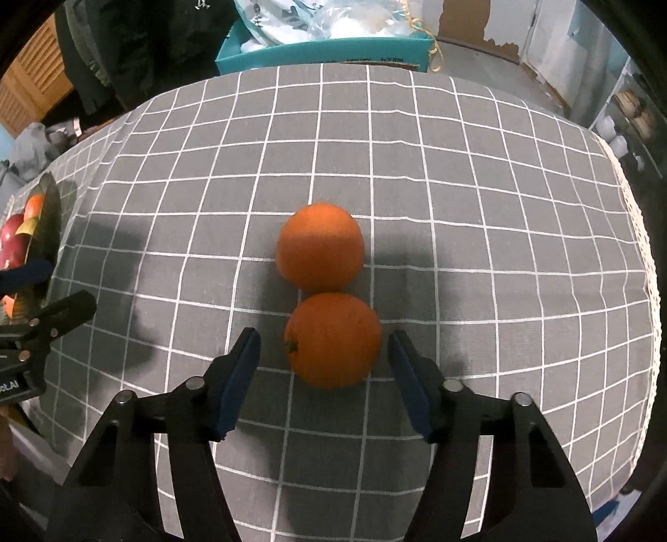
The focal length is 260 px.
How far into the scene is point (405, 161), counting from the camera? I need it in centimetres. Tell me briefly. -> The camera sees point (405, 161) at a depth of 16.8 centimetres.
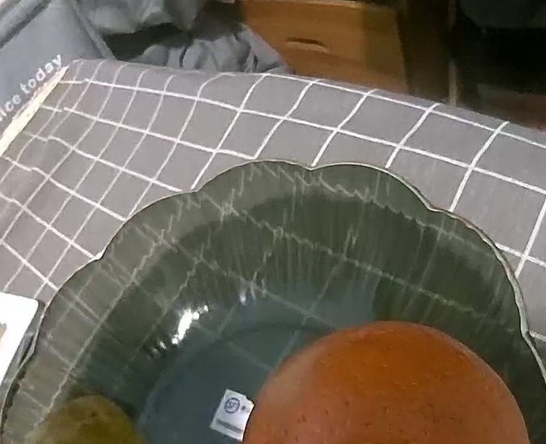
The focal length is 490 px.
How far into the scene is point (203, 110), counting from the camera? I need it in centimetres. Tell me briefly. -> The camera sees point (203, 110) at a depth of 33.9 centimetres.
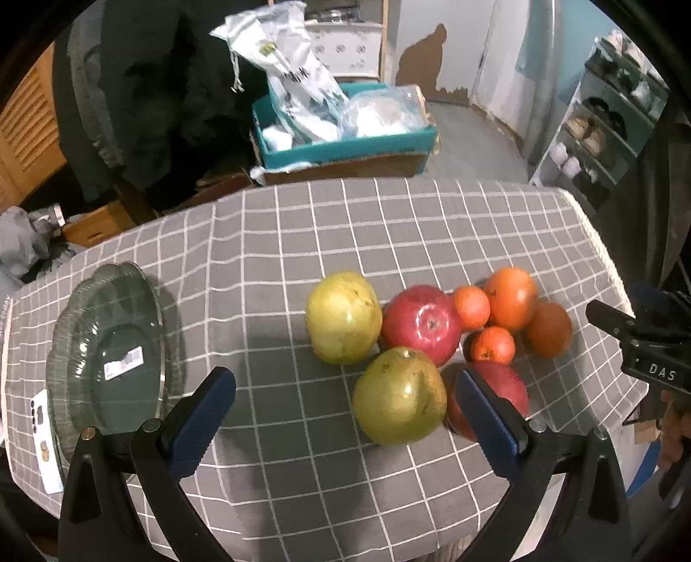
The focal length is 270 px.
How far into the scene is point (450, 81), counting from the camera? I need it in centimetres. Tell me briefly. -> The camera sees point (450, 81) at a depth of 121.9 centimetres.
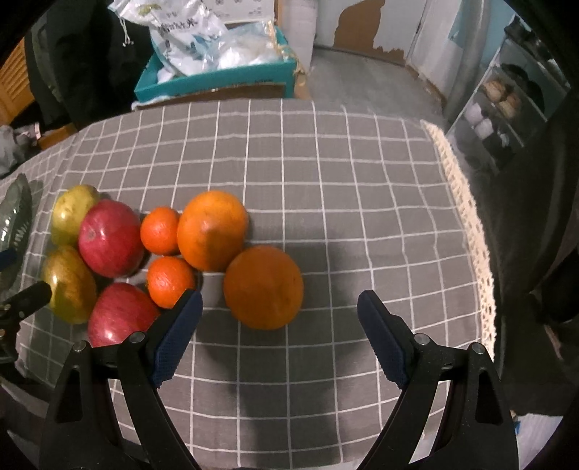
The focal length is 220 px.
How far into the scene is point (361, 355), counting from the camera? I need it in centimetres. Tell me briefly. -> The camera sees point (361, 355) at a depth of 16.7 centimetres.
